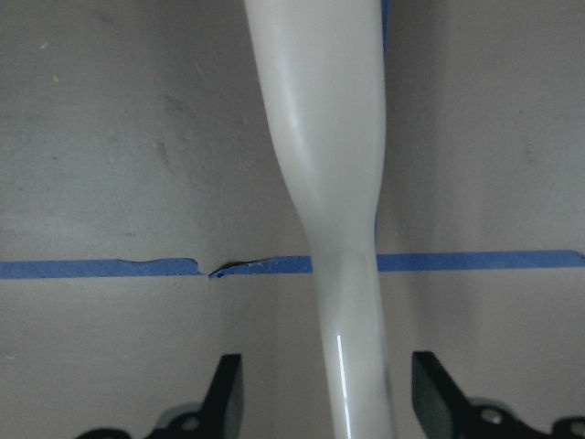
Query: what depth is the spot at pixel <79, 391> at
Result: Approximately 10in.
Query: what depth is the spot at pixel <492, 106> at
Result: Approximately 7in.
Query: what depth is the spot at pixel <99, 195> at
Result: Approximately 8in.
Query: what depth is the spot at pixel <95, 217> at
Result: Approximately 8in.
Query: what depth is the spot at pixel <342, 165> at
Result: Approximately 5in.
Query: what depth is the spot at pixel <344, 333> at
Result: Approximately 6in.
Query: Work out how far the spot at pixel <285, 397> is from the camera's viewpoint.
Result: Approximately 10in.
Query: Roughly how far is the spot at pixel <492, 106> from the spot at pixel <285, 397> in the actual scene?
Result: Approximately 7in.
